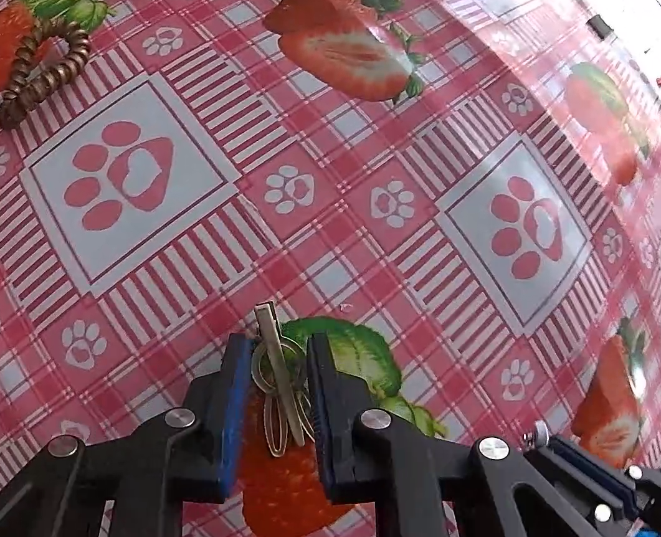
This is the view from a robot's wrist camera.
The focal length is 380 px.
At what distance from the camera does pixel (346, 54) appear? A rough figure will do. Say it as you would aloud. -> Six inches
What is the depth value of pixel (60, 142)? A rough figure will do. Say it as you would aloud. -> Five inches
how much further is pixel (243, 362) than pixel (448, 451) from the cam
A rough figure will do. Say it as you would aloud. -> One inch
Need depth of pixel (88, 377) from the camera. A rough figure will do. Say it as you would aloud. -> Five inches
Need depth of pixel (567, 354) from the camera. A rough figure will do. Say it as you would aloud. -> Six inches
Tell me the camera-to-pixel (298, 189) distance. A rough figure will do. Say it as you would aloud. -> Six inches
